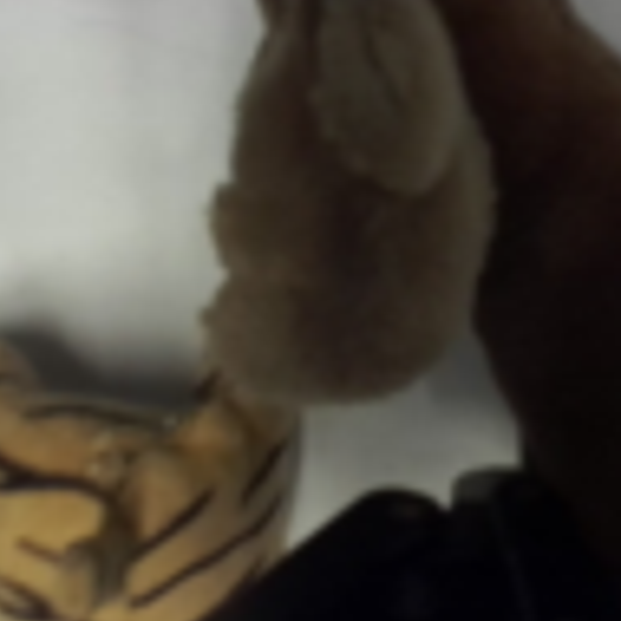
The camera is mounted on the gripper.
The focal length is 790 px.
What's the depth to the surface at (160, 395) in metres?
It's 0.212 meters away.
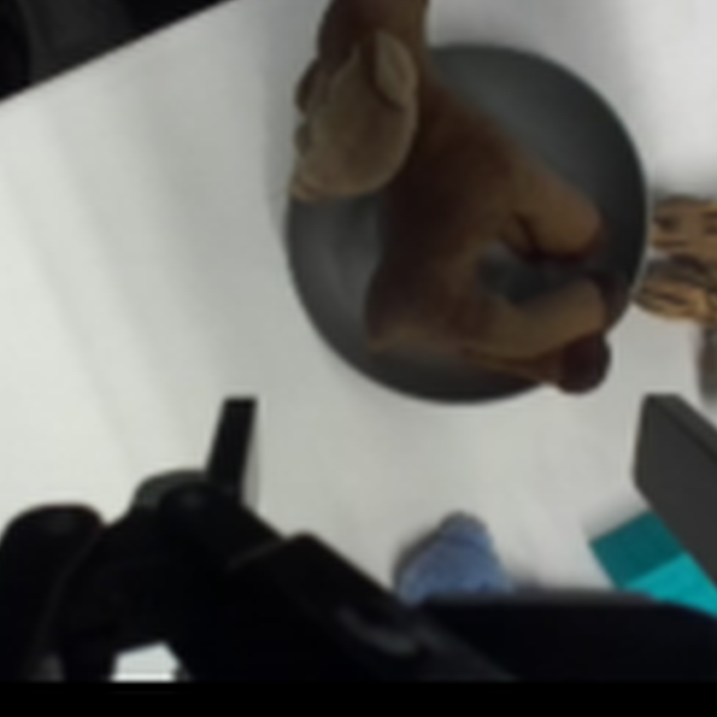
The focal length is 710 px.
What's the depth to the surface at (361, 238) in metres?
It's 0.401 meters away.
